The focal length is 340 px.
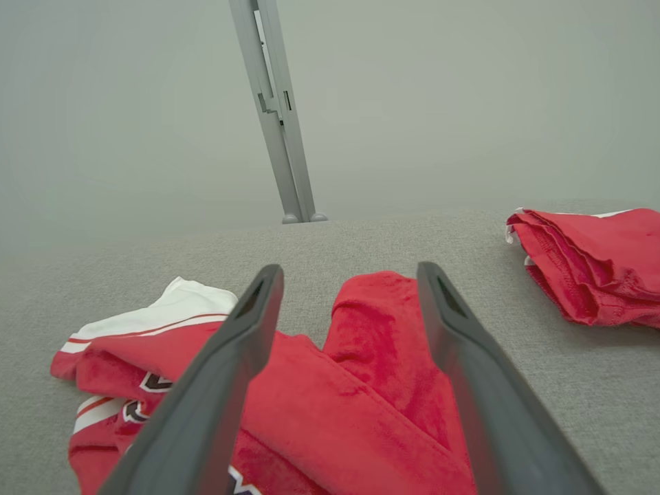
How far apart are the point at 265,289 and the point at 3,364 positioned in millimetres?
363

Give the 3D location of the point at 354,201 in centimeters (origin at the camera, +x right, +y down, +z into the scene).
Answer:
(5.5, -10.1, 75.5)

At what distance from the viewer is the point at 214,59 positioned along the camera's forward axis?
63.9 centimetres

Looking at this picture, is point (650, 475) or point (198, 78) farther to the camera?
point (198, 78)

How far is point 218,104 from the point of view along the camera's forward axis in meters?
0.683

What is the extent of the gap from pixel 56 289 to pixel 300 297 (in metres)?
0.315

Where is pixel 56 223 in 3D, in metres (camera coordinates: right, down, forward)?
(-0.715, -0.064, 0.881)

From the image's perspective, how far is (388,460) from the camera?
0.166 meters

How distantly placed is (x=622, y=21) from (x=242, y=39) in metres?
0.652

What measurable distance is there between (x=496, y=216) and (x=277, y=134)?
18.43 inches

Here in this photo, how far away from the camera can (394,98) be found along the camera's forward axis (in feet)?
2.067

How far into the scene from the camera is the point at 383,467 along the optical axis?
0.163m

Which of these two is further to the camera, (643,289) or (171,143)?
(171,143)

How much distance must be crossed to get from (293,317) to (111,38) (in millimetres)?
689

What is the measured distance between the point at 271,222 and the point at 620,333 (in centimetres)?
69.0

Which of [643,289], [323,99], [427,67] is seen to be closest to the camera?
[643,289]

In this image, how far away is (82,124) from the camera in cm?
73.2

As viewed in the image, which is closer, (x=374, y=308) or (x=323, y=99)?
(x=374, y=308)

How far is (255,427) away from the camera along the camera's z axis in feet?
0.541

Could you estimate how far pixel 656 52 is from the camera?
1.773 ft

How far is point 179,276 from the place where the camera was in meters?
0.383

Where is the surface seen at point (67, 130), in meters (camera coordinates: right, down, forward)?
(-0.584, -0.259, 0.745)

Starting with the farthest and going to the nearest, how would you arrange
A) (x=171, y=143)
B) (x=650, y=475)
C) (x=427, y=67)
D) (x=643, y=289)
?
(x=171, y=143) → (x=427, y=67) → (x=643, y=289) → (x=650, y=475)
